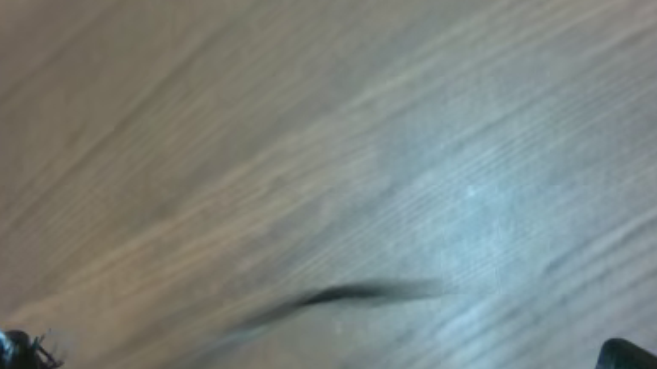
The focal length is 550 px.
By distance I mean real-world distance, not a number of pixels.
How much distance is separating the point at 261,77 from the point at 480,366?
0.854 ft

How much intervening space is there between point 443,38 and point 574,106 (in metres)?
0.099

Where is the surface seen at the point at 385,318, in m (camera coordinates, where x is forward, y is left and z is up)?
(0.367, -0.037, -0.088)

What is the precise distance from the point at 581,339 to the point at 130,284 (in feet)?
1.083

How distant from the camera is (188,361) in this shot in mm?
416

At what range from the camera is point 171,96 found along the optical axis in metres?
0.463

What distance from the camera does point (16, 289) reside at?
49.3 centimetres

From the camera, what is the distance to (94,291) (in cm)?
46.0

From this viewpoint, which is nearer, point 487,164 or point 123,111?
point 487,164

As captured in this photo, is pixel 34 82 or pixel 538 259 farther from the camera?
pixel 34 82

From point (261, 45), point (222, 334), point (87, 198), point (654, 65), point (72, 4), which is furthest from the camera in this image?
point (72, 4)

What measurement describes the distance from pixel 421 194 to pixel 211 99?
19.0cm

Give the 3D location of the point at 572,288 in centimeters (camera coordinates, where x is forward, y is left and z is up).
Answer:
(32.8, -14.4, -6.1)

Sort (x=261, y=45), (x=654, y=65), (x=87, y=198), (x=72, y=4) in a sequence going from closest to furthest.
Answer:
(x=654, y=65) → (x=261, y=45) → (x=87, y=198) → (x=72, y=4)

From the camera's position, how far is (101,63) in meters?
0.499

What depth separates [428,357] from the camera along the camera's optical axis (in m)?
0.353

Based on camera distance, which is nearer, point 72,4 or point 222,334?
point 222,334

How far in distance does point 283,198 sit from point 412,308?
12.2 cm

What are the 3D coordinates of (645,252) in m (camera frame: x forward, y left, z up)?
(0.317, -0.182, -0.039)

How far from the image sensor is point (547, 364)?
327 millimetres

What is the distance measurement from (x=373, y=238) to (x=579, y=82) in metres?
0.166

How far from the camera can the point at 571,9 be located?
35.4cm

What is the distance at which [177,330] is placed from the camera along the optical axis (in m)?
0.424
